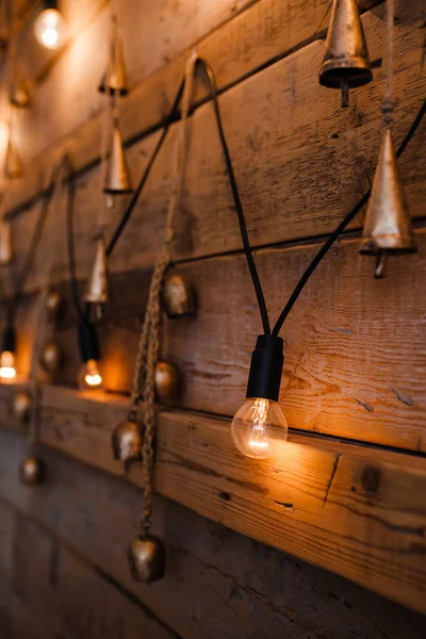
Input: What's the distance to the brass bell at x=387, y=211 from the camera position?
Output: 65.9 centimeters
Input: What is the distance between the camera and the hanging light bulb at x=262, y=403?
Output: 75.7 centimeters
Input: Measure the rope at x=154, y=311 to the black bulb socket at x=266, y=367, straight line.
Output: 23.2 centimeters
